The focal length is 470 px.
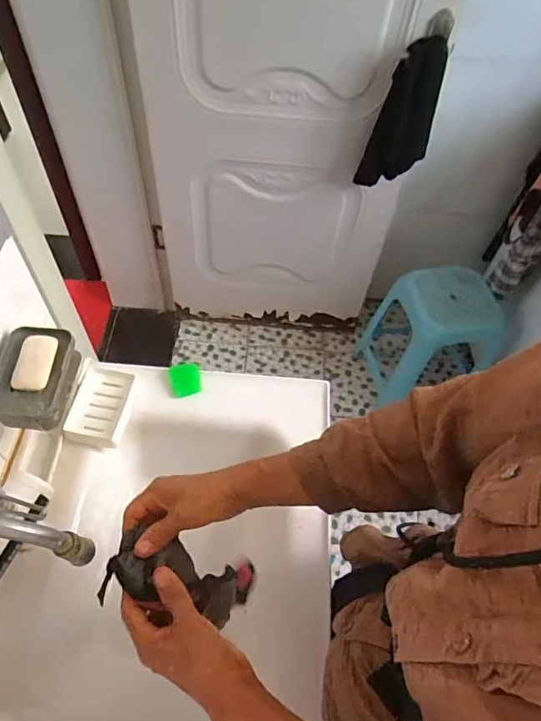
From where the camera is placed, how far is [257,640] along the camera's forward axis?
62.2 centimetres

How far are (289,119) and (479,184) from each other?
0.73m

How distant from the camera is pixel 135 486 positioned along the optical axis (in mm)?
758

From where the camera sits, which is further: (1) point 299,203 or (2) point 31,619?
(1) point 299,203

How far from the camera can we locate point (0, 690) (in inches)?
18.59

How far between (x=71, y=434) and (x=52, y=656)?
0.979 ft

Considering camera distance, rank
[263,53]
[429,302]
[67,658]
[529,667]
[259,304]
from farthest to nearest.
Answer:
[259,304], [429,302], [263,53], [67,658], [529,667]

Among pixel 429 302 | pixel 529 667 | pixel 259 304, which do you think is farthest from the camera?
pixel 259 304

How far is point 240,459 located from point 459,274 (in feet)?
3.41

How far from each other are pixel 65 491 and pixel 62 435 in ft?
0.28

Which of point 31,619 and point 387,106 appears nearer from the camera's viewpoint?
point 31,619

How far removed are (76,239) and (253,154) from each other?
93.0 cm

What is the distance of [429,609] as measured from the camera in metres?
0.30

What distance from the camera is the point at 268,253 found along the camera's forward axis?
161.8cm

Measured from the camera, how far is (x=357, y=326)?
1865 mm

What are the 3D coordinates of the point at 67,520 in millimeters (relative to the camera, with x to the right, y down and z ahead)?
(-308, 245, 667)

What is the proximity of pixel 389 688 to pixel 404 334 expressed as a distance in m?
1.62

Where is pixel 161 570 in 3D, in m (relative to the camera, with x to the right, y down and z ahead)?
(-0.102, 0.198, 0.412)

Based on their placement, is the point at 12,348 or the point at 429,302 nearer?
the point at 12,348

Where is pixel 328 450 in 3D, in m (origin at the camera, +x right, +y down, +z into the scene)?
(0.058, 0.093, 0.471)

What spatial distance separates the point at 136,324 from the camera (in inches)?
74.92

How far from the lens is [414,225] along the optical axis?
169.2 centimetres

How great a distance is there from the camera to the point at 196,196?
4.858 ft
